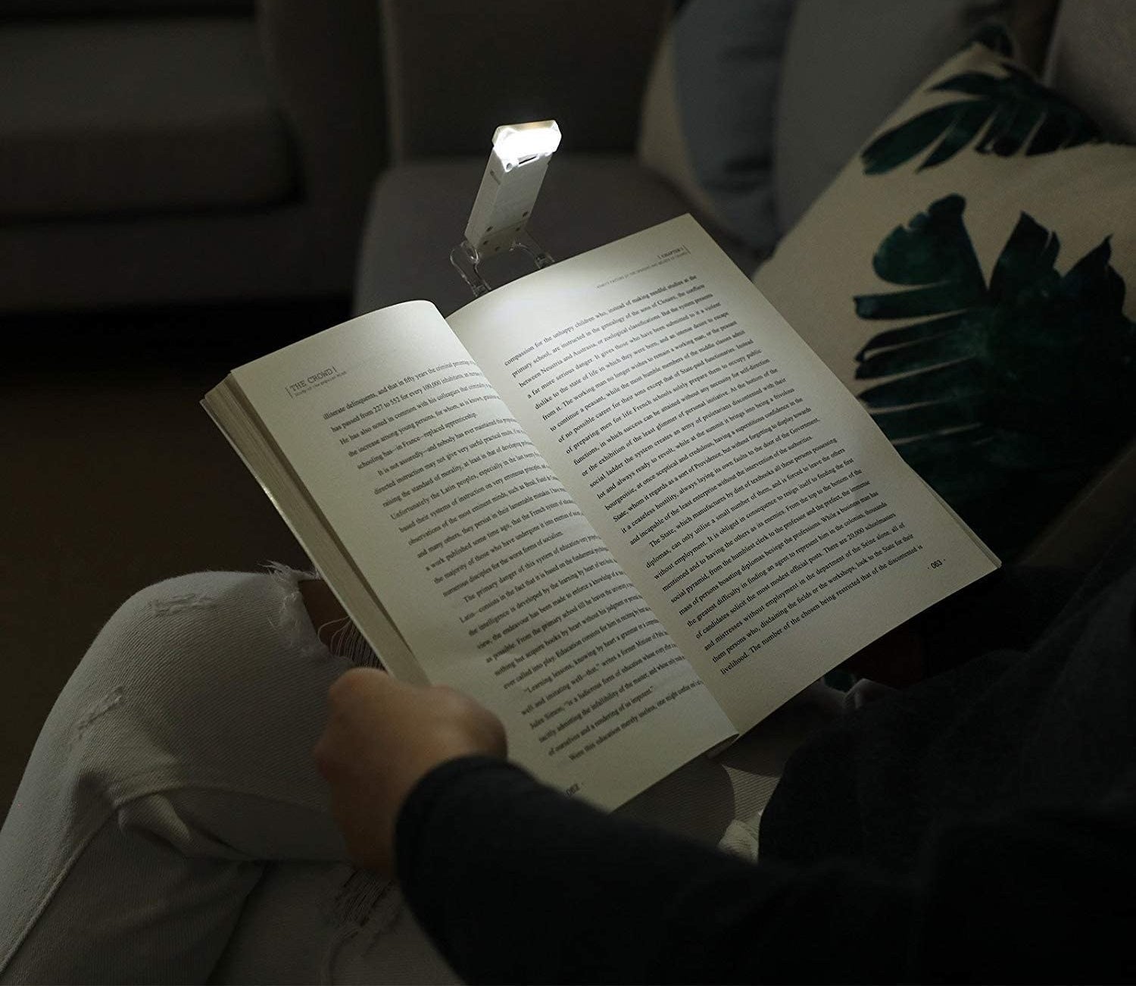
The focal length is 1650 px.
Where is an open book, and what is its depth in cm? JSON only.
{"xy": [595, 506], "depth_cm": 60.6}
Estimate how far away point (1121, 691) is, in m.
0.493
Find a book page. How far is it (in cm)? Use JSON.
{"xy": [717, 461], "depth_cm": 61.9}
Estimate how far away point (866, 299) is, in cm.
73.8
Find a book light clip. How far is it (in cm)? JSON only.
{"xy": [507, 199], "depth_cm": 66.7}
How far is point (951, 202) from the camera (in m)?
0.726
